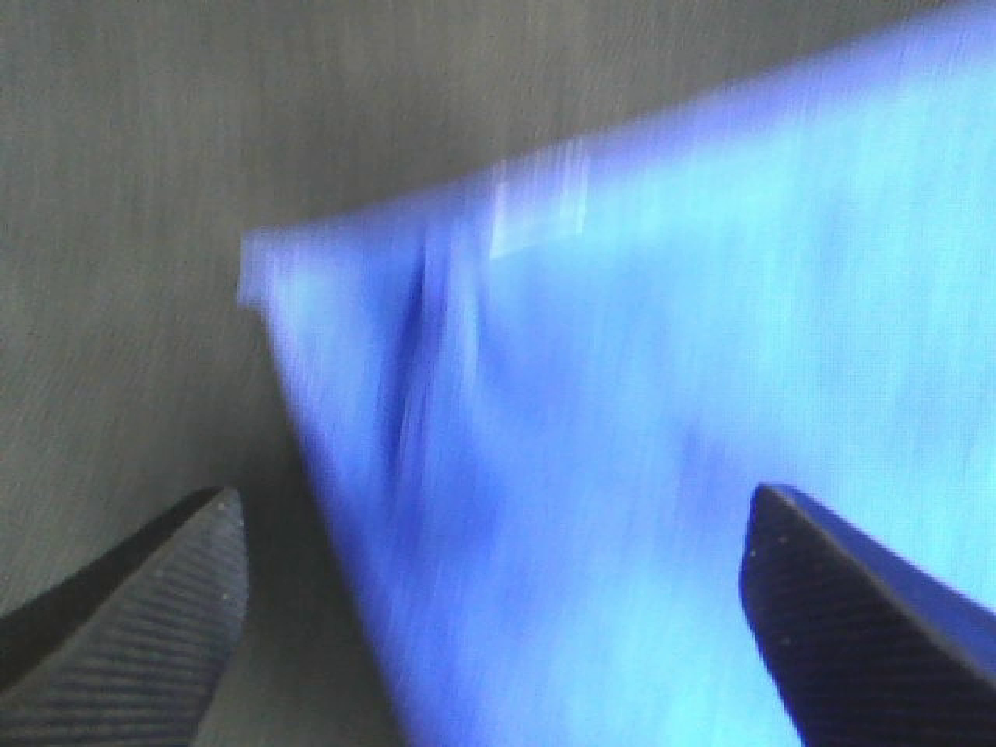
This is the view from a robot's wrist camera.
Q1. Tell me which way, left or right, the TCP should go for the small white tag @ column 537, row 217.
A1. right

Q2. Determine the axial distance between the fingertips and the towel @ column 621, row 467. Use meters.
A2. 0.056 meters

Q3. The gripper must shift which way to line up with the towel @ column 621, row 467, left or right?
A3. right

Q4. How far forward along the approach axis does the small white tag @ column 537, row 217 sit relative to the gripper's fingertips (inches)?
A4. 3.4 inches

